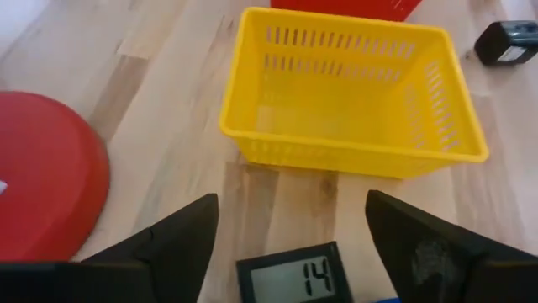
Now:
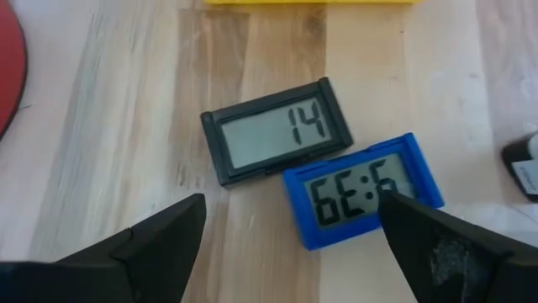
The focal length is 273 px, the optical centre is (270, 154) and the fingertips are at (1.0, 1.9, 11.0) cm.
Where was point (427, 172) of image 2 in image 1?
out of view
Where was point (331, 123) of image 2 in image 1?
[336, 281]
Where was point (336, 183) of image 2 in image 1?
out of view
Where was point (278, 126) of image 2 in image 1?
[294, 277]
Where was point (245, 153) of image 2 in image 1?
[267, 297]
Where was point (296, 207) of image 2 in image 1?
out of view
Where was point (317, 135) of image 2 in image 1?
[325, 288]
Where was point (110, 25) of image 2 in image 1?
[174, 168]
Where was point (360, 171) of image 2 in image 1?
out of view
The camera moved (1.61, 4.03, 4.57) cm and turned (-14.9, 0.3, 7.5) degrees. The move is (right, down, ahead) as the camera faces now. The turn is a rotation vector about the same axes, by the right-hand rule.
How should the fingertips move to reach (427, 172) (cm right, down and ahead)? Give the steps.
In image 1: out of view, so can't triangulate
Depth by eye ≈ 11.7 cm
Right of the camera = (x - centre x) * depth / focal length = (427 - 270) * 11.7 / 273 = 6.7 cm
Down from the camera = (y - centre y) * depth / focal length = (172 - 154) * 11.7 / 273 = 0.8 cm
Offset = (right, down, depth) - fingertips = (6.7, 0.8, 11.7) - (1.0, 1.9, 11.0) = (5.7, -1.1, 0.7) cm
Between the fingers? no
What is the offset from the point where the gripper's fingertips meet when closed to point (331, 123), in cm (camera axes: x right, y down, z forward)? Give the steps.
In image 1: (336, 281)
Lens distortion: small
Without the rotation = (336, 281) rotated by (14.9, -0.3, -7.5) degrees = (340, 194)
Shift in y = 194 - 123 = 71 px
Pixels from centre = 194 - 154 = 40 px
Depth = (focal length * move down - pixels from centre * move ahead) / shift = (273 * 4.03 - 40 * 4.57) / 71 = (1100.19 - 182.8) / 71 = 917.39 / 71 = 12.9 cm
Right of the camera = (x - centre x) * depth / focal length = (331 - 270) * 12.9 / 273 = 2.9 cm
Down from the camera = (y - centre y) * depth / focal length = (123 - 154) * 12.9 / 273 = -1.5 cm
Offset = (right, down, depth) - fingertips = (2.9, -1.5, 12.9) - (1.0, 1.9, 11.0) = (1.9, -3.4, 1.9) cm
Between the fingers? no
